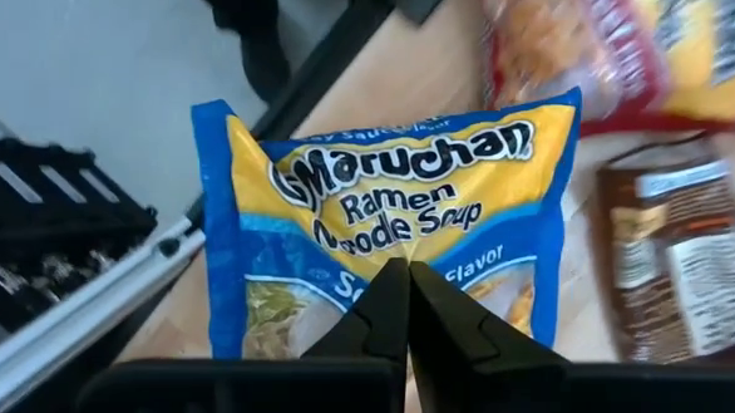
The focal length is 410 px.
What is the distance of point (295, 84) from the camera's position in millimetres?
228

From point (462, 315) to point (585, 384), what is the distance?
0.038 metres

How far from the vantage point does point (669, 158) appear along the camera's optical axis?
177 mm

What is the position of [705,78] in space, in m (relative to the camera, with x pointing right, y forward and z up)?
(0.136, 0.162, 0.052)

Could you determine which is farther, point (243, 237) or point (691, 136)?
point (691, 136)

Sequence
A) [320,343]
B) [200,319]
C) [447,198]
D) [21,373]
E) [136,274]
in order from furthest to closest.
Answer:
[200,319]
[136,274]
[21,373]
[447,198]
[320,343]

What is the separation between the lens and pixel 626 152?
0.206 metres

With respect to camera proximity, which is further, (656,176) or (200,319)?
(200,319)

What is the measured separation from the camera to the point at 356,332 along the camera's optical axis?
6.6cm

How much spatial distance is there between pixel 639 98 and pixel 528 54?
4.9 cm

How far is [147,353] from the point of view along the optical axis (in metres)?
0.245

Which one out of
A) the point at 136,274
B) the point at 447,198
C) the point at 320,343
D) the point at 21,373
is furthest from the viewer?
the point at 136,274

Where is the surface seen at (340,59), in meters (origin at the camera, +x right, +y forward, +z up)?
(-0.015, 0.224, 0.080)

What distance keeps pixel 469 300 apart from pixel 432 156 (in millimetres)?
57

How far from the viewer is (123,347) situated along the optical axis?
0.810 ft

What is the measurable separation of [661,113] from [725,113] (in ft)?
0.076

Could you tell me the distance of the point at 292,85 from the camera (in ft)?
0.750

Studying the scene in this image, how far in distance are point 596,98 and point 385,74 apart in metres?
0.103

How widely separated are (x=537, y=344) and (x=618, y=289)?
0.166 metres

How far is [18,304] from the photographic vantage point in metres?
0.249

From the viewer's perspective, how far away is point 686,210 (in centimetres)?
17.8

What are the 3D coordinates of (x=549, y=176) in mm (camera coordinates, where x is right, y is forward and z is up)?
(58, 128, 10)

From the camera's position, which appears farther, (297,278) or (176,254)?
(176,254)
